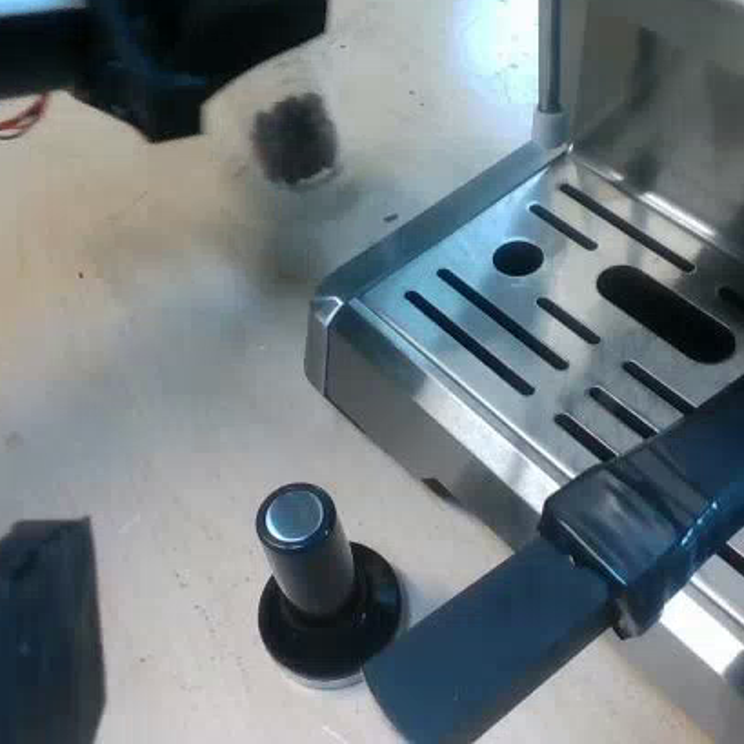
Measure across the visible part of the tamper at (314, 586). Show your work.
Actual size ≈ 4.6 cm
Edge pixels: (260, 634), (362, 544)
Size in the image = √((362 - 260)² + (634 - 544)²) = 136 px
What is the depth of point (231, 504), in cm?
42.5
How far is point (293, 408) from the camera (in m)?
0.451
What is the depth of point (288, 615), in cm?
37.1
